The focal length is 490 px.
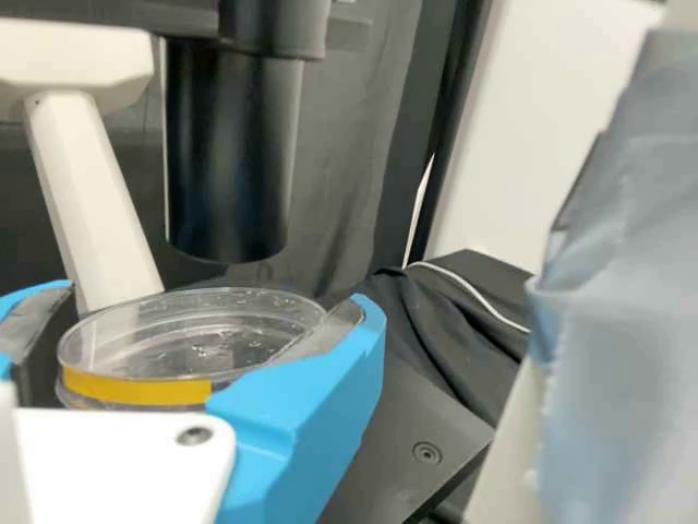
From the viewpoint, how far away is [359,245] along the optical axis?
47.44 inches

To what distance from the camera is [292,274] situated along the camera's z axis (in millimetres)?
1128

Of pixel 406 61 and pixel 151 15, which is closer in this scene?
pixel 151 15

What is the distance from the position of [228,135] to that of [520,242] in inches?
38.14

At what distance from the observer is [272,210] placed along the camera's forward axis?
0.167 m

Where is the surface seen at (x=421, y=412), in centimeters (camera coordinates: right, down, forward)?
(3.5, 7.3, 23.7)

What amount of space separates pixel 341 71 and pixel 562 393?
98.5 cm

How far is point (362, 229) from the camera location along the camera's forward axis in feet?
3.901

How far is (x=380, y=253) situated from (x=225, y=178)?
1.110 meters

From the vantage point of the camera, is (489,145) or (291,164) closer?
(291,164)

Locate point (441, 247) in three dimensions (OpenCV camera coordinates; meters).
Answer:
(0.226, -0.034, 1.203)

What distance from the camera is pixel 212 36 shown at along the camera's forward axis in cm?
12.9

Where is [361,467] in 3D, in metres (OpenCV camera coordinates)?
(0.005, 0.085, 0.203)

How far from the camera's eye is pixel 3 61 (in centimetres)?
26.5

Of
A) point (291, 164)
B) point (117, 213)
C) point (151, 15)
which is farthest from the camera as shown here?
point (117, 213)

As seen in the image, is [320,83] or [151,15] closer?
[151,15]

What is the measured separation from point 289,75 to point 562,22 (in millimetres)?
931

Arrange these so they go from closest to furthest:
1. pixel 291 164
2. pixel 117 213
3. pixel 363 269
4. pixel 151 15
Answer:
pixel 151 15 < pixel 291 164 < pixel 117 213 < pixel 363 269

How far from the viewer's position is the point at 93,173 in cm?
28.1

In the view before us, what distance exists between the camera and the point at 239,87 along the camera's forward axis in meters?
0.141

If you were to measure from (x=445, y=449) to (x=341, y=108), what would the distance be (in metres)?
0.882

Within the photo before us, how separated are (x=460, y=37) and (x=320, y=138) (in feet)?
1.216

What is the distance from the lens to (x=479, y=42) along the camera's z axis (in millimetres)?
1023
